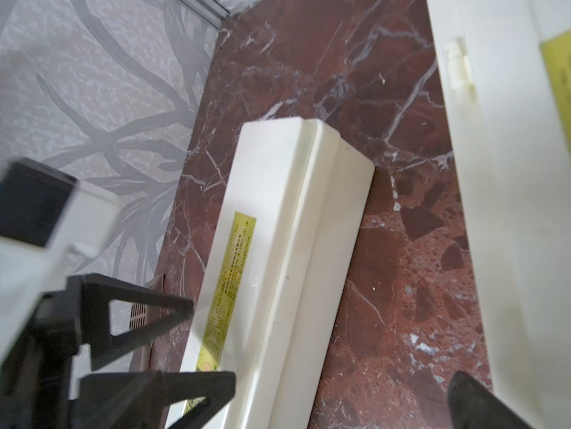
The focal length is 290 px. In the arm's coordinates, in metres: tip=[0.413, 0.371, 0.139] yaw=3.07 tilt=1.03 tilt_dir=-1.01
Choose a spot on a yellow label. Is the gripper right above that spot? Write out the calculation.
Yellow label: at (241, 231)
Where the gripper would land: (445, 350)
Offset right in the image: about -0.102 m
Offset up in the image: about 0.074 m
Image right, in the arm's axes = (cos(yaw), sin(yaw)) = (cos(3.07), sin(3.07)) = (-0.997, 0.072)
Image up, in the arm's axes = (-sin(yaw), cos(yaw)) = (-0.072, -0.997)
Move = offset right * image right + offset up * image up = -0.102 * (-0.997, 0.072) + 0.074 * (-0.072, -0.997) = (0.096, -0.081) m
New position = tip + move = (0.413, 0.371) + (0.096, -0.081) = (0.509, 0.290) m
Distance to move = sqrt(0.096^2 + (-0.081)^2) = 0.126 m
Lined up (within 0.02 m)? 0.126 >= 0.02, so no
